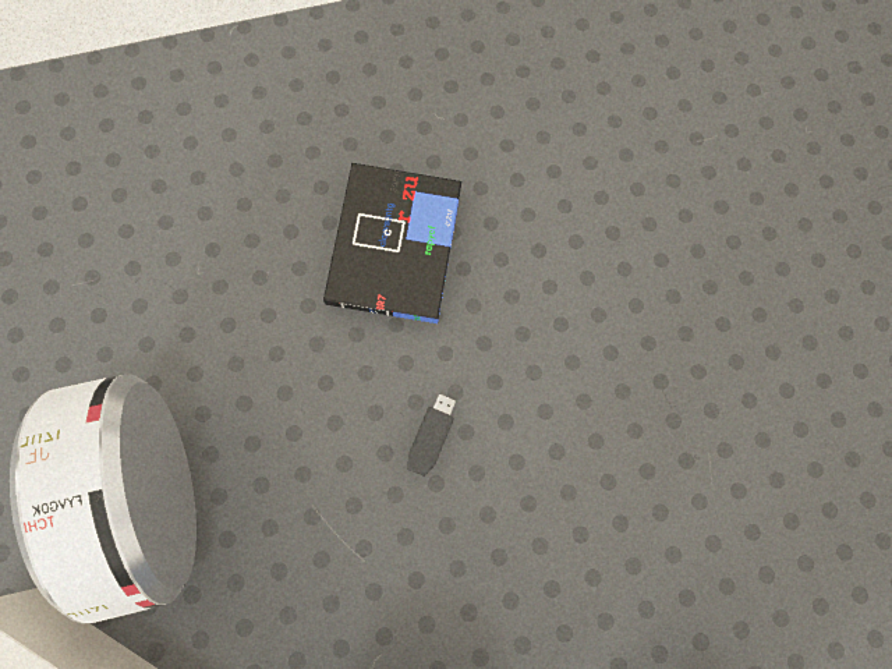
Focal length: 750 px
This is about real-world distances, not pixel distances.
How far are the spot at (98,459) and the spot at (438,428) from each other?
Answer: 13.6 cm
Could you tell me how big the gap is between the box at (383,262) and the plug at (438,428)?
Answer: 3.2 cm
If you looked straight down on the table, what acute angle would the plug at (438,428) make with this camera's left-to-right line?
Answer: 67 deg
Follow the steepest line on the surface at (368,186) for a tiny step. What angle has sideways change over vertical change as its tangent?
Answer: 90 deg
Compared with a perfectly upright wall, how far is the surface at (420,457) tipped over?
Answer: 85 deg
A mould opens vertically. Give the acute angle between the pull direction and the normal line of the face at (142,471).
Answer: 90 deg
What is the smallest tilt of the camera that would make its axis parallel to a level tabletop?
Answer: 77 deg
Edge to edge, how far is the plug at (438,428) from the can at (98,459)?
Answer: 8.9 cm
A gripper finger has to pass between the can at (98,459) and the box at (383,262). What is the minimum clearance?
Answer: 7.8 cm
